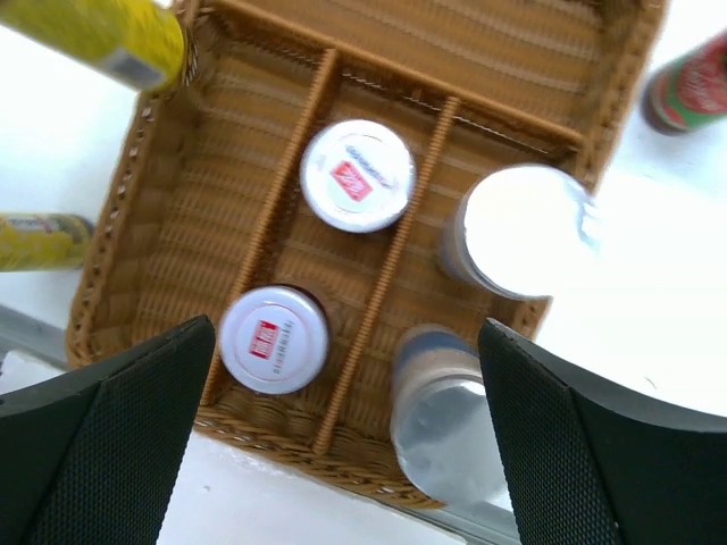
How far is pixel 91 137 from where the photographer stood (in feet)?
1.14

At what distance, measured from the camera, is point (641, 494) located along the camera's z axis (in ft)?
0.21

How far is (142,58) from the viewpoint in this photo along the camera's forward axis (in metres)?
0.21

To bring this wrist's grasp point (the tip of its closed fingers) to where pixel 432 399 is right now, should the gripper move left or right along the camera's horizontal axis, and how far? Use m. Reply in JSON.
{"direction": "right", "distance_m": 0.036}

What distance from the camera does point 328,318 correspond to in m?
0.28

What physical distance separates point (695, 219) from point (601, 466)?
0.35 metres

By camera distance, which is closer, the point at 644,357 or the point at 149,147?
the point at 149,147

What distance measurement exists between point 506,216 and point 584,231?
3.4 cm

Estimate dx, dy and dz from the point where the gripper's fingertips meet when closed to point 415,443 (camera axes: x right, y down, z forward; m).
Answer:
(0.029, 0.055, 0.045)

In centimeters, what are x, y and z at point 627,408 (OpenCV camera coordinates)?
(4.6, 2.2, 7.6)

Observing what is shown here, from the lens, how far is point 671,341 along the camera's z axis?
345 millimetres

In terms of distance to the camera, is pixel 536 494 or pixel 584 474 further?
pixel 536 494

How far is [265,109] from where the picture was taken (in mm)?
335

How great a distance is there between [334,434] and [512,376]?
0.24 meters

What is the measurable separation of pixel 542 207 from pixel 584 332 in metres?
0.20

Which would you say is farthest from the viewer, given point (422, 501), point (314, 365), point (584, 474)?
point (422, 501)

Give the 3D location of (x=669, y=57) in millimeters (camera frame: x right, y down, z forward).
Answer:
(228, -165, 328)

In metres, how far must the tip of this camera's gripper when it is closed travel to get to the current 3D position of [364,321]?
0.14

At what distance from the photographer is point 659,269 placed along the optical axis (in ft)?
1.12

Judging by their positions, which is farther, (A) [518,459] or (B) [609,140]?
(B) [609,140]

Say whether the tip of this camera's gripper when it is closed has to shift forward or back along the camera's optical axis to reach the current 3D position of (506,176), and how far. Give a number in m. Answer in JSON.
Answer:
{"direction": "forward", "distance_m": 0.039}

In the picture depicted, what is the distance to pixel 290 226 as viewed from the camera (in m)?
0.34

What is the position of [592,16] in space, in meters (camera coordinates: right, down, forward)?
(0.164, -0.189, 0.316)

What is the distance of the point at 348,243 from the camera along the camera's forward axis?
0.34 meters

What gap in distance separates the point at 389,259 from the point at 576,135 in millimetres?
140

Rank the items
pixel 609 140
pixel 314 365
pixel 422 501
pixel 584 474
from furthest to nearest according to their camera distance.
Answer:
pixel 422 501 > pixel 609 140 > pixel 314 365 > pixel 584 474

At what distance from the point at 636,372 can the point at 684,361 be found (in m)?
0.04
